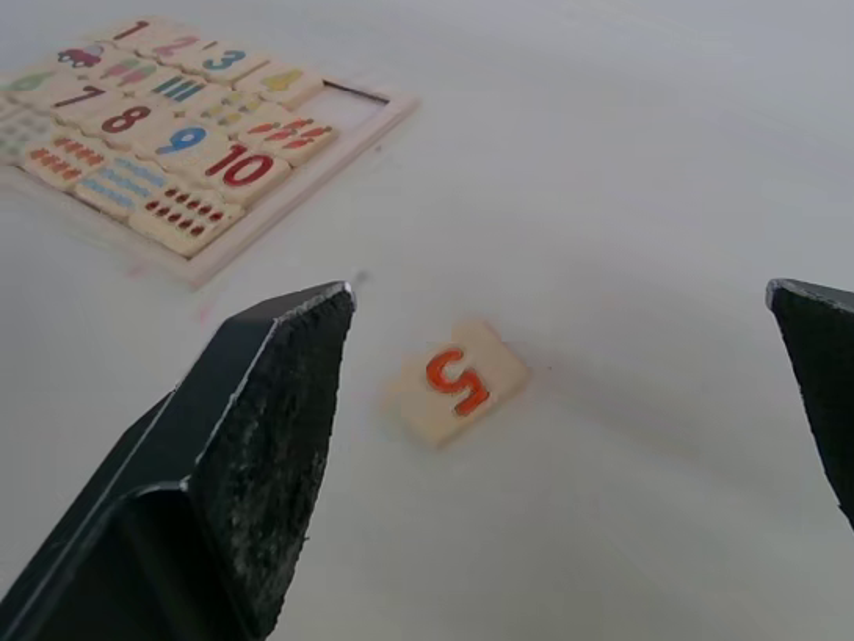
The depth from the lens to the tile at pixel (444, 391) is 0.173 meters.
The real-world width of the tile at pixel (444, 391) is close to 0.036 meters.
